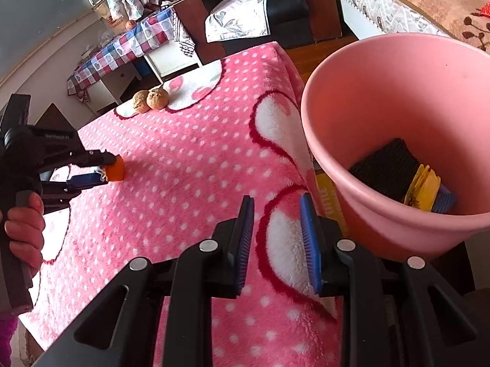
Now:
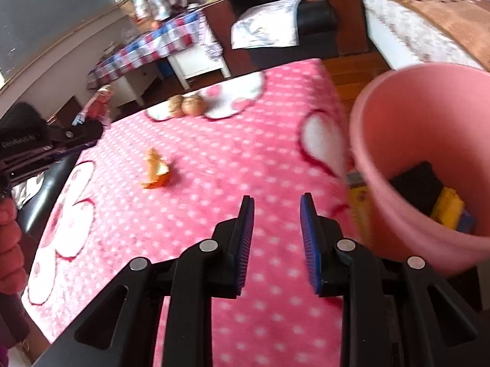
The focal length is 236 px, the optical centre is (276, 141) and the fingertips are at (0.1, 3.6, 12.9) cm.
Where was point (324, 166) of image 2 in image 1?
[275, 147]
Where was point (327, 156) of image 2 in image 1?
[279, 136]
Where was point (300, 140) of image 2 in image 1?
[253, 122]
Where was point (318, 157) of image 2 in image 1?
[270, 138]
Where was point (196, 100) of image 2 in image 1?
[159, 93]
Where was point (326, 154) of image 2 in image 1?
[278, 135]
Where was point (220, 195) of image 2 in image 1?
[178, 184]
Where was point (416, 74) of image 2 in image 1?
[377, 45]
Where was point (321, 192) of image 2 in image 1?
[271, 173]
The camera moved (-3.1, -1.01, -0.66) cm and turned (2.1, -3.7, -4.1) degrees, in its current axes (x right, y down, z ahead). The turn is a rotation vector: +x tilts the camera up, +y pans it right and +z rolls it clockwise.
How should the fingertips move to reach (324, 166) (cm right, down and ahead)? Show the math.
In image 1: (275, 147)
Lens distortion: small
Without the rotation = (275, 147) rotated by (-2.1, 3.7, 4.1) degrees = (290, 156)
Shift in x = 290 - 324 = -34 px
Pixels from centre = 290 - 276 = 14 px
Depth = (focal length * move right - pixels from centre * move ahead) / shift = (236 * (-3.1) - 14 * (-0.66)) / (-34) = (-731.6 - (-9.24)) / (-34) = -722.36 / (-34) = 21.2 cm
Right of the camera ≈ 4.5 cm
Down from the camera ≈ 2.4 cm
Offset = (right, down, depth) - fingertips = (4.5, 2.4, 21.2) - (0.1, 3.6, 12.9) = (4.4, -1.2, 8.3) cm
Would closing now pinch that exact spot? no
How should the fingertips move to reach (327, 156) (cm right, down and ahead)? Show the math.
In image 1: (279, 136)
Lens distortion: small
Without the rotation = (279, 136) rotated by (-2.1, 3.7, 4.1) degrees = (294, 145)
Shift in x = 294 - 327 = -33 px
Pixels from centre = 294 - 276 = 18 px
Depth = (focal length * move right - pixels from centre * move ahead) / shift = (236 * (-3.1) - 18 * (-0.66)) / (-33) = (-731.6 - (-11.88)) / (-33) = -719.72 / (-33) = 21.8 cm
Right of the camera = (x - centre x) * depth / focal length = (327 - 276) * 21.8 / 236 = 4.7 cm
Down from the camera = (y - centre y) * depth / focal length = (156 - 141) * 21.8 / 236 = 1.4 cm
Offset = (right, down, depth) - fingertips = (4.7, 1.4, 21.8) - (0.1, 3.6, 12.9) = (4.6, -2.2, 8.9) cm
Would closing now pinch that exact spot? no
